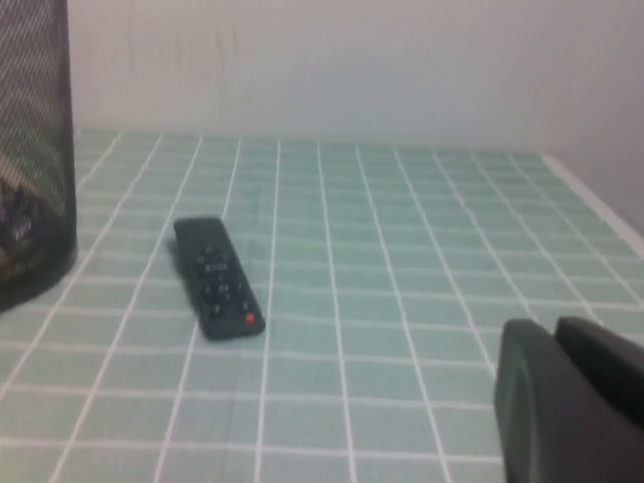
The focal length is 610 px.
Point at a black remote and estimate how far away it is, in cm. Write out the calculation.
Location: (222, 296)
Edges: (190, 285), (241, 269)
Size in the image = √((241 − 190)² + (285 − 269)²) = 53 px
Real size ≈ 4.1 cm
Distance = focal length × real size ÷ size in the image = 610 × 4.1 ÷ 53 = 47.2 cm
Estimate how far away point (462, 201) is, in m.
0.662
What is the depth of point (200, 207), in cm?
59.7
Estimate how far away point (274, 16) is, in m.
0.700
